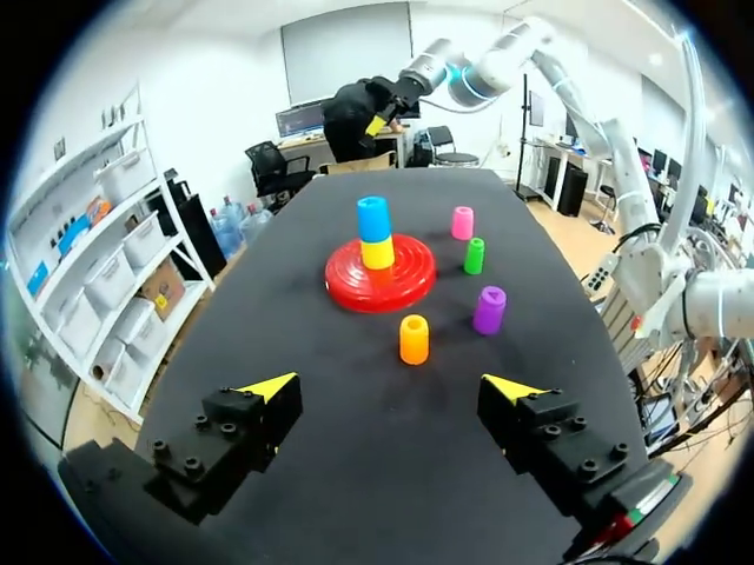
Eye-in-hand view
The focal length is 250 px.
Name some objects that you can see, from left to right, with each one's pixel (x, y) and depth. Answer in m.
blue water bottle: [227, 233]; 1.739 m
black office chair: [272, 178]; 2.173 m
red round plate: [356, 287]; 0.344 m
yellow plastic cup: [379, 256]; 0.353 m
orange plastic cup: [414, 330]; 0.242 m
black office chair: [438, 135]; 1.959 m
pink plastic cup: [462, 225]; 0.439 m
purple plastic cup: [488, 316]; 0.272 m

